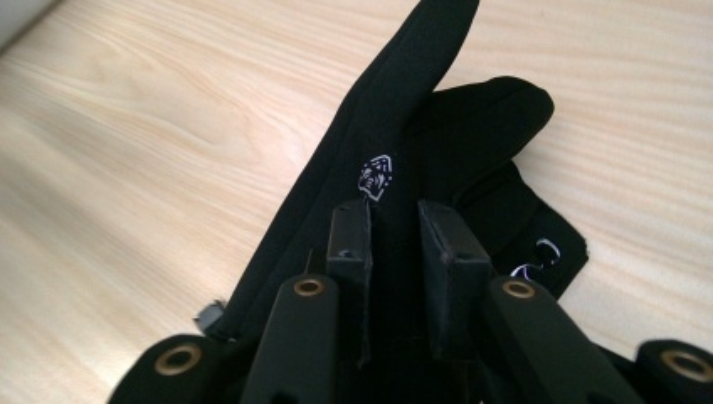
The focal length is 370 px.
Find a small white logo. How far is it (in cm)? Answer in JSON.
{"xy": [375, 180], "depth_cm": 9.8}
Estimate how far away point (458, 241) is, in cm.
7.7
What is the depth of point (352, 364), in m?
0.078
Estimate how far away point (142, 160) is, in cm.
21.6
